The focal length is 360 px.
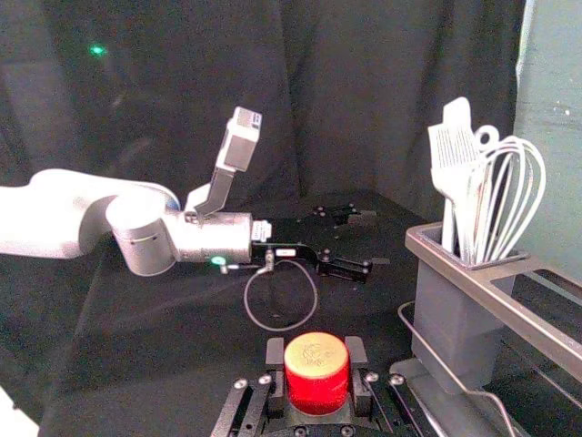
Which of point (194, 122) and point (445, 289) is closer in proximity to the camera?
point (445, 289)

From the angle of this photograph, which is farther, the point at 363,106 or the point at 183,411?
the point at 363,106

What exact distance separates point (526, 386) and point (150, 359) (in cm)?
38.6

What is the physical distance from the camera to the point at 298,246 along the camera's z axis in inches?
15.32

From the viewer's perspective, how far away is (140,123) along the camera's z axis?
72.1 centimetres

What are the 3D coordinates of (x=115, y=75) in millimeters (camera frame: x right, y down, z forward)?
(-332, -274, 676)

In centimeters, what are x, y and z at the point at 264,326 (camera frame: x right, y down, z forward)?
(-3.1, 12.6, 42.3)

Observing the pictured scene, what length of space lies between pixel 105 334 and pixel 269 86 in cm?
53.8

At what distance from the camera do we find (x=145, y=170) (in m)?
0.76

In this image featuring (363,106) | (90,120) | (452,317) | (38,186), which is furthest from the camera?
(363,106)

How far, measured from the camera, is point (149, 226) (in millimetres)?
364

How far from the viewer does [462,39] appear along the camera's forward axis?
0.75 meters

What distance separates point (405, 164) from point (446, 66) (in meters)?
0.23

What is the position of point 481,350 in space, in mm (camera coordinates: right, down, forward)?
(145, 99, 270)

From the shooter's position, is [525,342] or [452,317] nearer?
[452,317]

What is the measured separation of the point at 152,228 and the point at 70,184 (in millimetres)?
113

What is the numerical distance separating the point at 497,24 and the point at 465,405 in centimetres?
75.1

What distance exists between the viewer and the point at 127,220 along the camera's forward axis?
0.36 meters

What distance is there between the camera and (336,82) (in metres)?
0.77

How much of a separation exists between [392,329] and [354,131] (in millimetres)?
519

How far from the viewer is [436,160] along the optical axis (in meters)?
0.25

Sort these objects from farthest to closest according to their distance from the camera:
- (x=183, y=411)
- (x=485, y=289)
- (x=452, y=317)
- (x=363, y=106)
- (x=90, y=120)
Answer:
(x=363, y=106) → (x=90, y=120) → (x=183, y=411) → (x=452, y=317) → (x=485, y=289)

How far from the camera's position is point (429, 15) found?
734 millimetres
